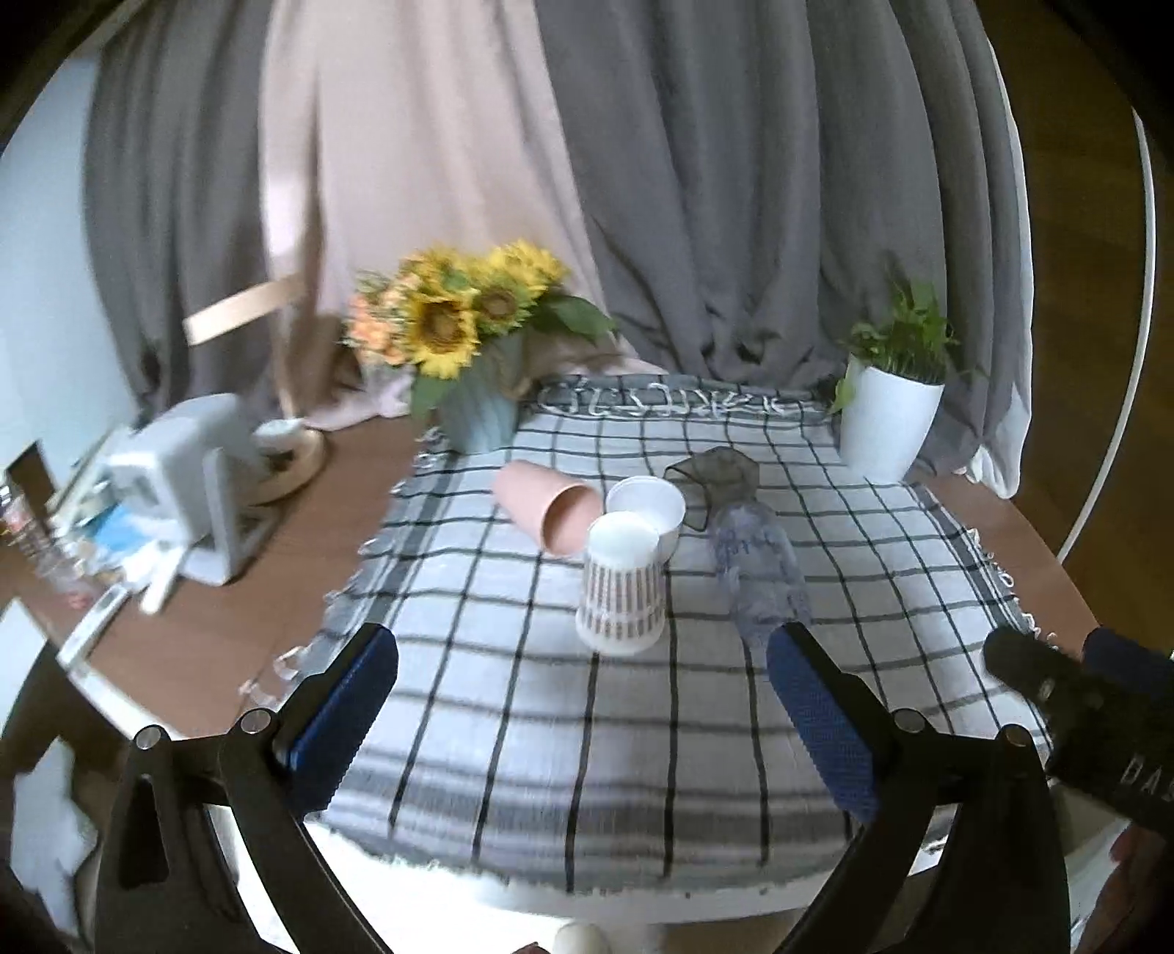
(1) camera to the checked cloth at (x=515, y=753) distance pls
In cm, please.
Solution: 26.4 centimeters
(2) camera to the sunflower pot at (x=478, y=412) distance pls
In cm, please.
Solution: 54.7 centimeters
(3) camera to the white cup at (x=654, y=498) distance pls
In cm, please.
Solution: 39.2 centimeters
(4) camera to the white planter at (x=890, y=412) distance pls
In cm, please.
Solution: 44.4 centimeters
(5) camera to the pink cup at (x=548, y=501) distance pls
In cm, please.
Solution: 38.2 centimeters
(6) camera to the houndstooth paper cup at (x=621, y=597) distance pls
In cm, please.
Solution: 30.2 centimeters
